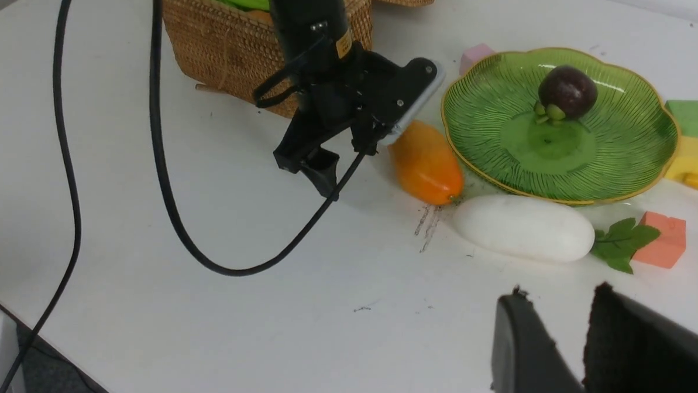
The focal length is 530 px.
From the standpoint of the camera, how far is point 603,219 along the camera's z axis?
0.547 metres

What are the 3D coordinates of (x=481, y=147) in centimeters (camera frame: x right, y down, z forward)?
(15.5, -5.8, 62.2)

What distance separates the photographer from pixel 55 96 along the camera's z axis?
715 mm

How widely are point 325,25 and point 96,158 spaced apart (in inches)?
15.74

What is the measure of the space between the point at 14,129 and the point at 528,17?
0.725 meters

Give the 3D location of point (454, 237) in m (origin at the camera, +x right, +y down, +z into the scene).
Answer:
(0.108, 0.042, 0.544)

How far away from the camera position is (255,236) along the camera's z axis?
560 millimetres

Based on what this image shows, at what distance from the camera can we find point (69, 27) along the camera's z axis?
846 mm

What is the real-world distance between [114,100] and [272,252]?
34.9 cm

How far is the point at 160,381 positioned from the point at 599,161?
1.662 ft

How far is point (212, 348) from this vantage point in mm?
483

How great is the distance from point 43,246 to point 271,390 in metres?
0.308

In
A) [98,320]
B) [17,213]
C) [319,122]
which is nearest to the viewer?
[319,122]

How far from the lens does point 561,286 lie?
0.501 metres

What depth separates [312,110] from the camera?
445mm

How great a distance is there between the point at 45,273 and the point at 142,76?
321 millimetres

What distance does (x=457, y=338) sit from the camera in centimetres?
47.4

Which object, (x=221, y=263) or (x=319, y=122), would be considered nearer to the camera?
(x=319, y=122)

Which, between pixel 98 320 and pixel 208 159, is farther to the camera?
pixel 208 159

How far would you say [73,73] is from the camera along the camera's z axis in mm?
768

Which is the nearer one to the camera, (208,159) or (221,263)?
(221,263)

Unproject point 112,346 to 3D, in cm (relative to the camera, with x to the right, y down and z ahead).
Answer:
(-21.9, 13.9, 49.2)

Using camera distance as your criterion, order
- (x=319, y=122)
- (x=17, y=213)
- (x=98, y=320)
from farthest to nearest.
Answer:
(x=17, y=213) → (x=98, y=320) → (x=319, y=122)
